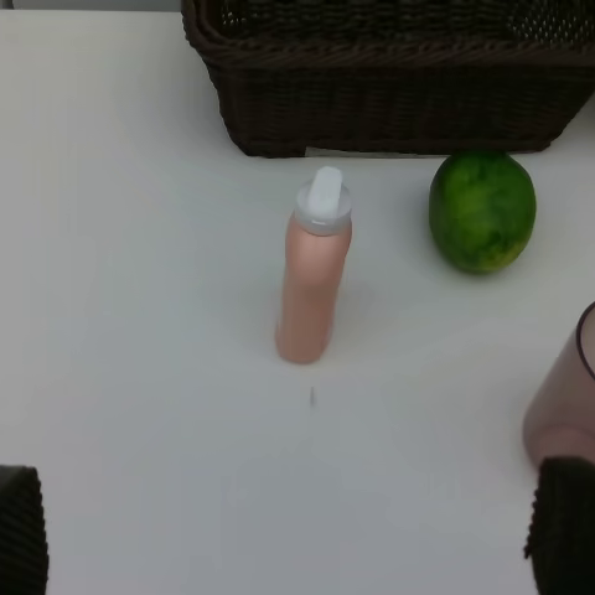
| left/right shift for the pink bottle | right 0.020 meters |
| the green fruit approach-axis distance ahead of gripper | 0.325 meters |
| the green fruit horizontal side vs hand | right |
| measured depth of the pink bottle | 0.371 meters |
